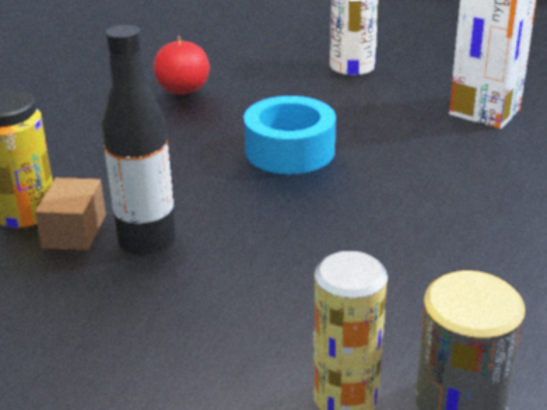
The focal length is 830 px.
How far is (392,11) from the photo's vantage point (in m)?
1.438

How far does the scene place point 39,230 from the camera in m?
0.863

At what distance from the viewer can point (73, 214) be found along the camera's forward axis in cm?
84.8

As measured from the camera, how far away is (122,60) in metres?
0.761

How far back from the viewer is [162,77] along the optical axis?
113.9cm

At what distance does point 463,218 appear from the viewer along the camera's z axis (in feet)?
2.967

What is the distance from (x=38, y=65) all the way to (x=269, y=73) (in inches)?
13.74

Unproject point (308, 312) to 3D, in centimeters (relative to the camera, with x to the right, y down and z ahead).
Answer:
(3.3, 10.0, 78.2)

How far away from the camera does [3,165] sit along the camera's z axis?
0.857 metres

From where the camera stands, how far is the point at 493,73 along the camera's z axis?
3.420 ft

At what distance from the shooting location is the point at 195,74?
44.74 inches

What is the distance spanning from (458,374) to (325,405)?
0.112 meters

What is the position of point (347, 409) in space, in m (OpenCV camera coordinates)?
(0.058, 0.160, 0.660)

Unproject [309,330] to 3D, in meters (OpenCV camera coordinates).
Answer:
(0.033, 0.114, 0.762)
